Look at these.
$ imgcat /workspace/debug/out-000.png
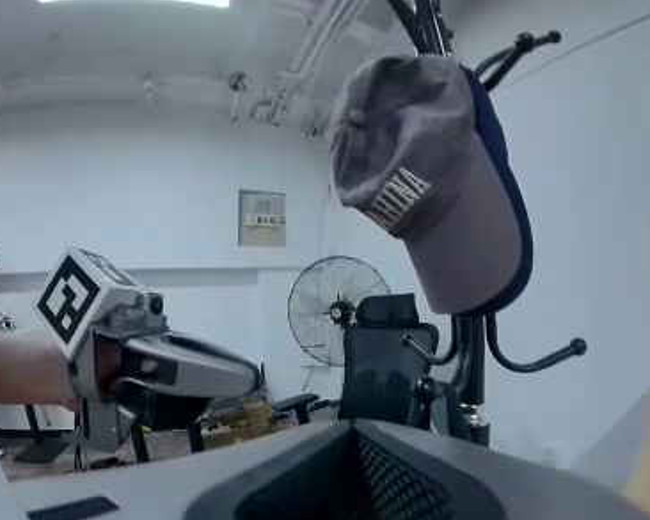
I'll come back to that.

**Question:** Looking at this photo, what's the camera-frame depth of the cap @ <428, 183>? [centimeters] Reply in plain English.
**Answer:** Looks like 20.3 cm.

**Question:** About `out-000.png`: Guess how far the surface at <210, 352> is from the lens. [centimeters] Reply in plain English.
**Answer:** Roughly 20.4 cm from the viewpoint.

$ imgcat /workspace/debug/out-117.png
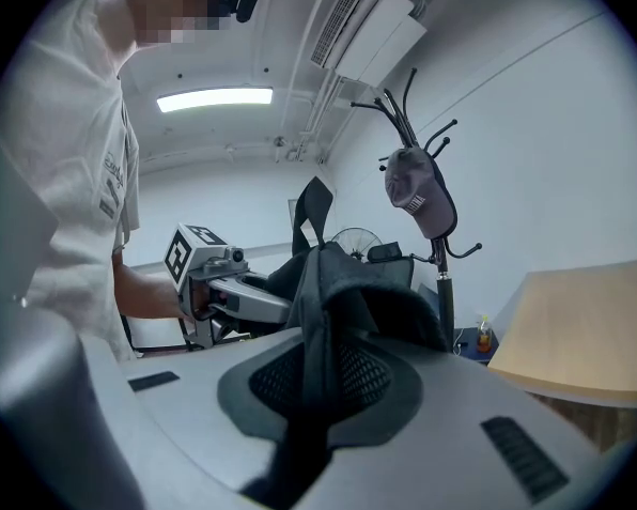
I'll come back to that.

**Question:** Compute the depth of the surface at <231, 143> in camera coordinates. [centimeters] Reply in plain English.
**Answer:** The camera is 203.7 cm from the surface at <231, 143>.

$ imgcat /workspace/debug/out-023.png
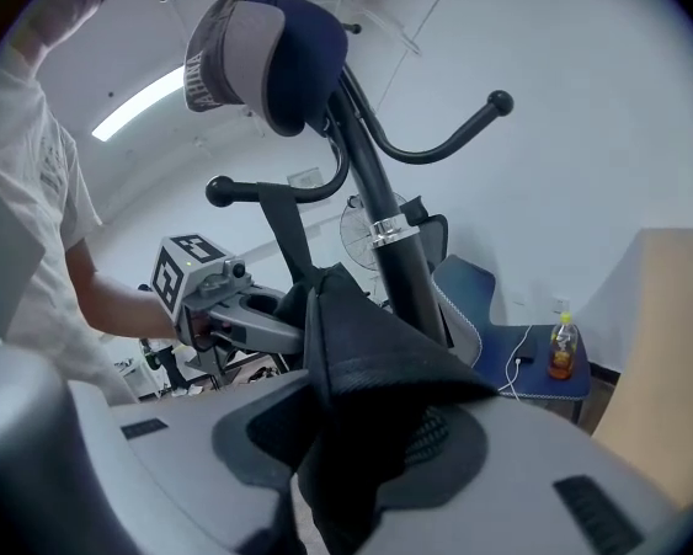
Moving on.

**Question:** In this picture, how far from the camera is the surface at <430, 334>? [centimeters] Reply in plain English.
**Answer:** 18.0 cm from the camera.

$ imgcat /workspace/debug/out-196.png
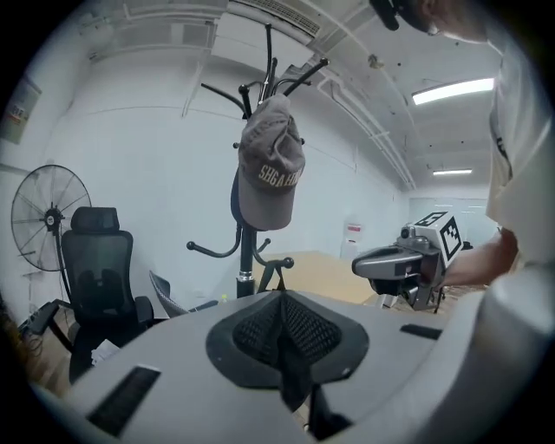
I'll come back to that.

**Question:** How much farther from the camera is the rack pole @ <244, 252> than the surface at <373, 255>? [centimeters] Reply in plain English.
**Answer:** About 12.3 cm further away.

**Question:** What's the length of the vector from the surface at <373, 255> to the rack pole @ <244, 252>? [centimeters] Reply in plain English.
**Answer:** Estimated: 27.1 cm.

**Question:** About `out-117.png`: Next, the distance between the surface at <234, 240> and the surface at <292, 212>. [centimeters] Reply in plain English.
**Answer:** roughly 104.2 cm

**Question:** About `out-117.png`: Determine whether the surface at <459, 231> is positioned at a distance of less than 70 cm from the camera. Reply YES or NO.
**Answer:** NO

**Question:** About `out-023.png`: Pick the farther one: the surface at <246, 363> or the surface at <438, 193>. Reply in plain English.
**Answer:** The surface at <246, 363>, I'd say.

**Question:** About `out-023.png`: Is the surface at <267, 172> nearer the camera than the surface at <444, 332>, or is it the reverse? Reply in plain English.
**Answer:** The surface at <444, 332> is closer to the camera.

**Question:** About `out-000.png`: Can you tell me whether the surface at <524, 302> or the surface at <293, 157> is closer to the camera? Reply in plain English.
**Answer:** Should be the surface at <524, 302>.

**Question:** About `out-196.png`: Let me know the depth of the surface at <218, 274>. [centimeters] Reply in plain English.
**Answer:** The camera is 114.4 cm from the surface at <218, 274>.

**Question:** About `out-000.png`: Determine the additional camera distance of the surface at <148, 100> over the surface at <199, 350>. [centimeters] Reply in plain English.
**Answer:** The surface at <148, 100> is farther by 189.5 cm.

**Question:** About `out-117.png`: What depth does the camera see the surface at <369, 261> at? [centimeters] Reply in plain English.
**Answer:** I'd estimate 159.3 cm.

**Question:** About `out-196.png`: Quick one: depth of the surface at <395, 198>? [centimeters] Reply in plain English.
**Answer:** The surface at <395, 198> sits about 332.9 cm away.

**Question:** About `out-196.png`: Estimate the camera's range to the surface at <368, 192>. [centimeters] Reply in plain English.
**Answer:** Its depth is about 238.9 cm.

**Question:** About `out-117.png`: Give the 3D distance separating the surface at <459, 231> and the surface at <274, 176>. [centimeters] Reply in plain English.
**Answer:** Straight line: 275.0 cm.

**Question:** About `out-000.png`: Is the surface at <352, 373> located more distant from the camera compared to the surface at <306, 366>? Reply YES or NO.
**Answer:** NO

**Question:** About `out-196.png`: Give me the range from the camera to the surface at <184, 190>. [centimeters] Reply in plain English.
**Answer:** Roughly 97.0 cm.

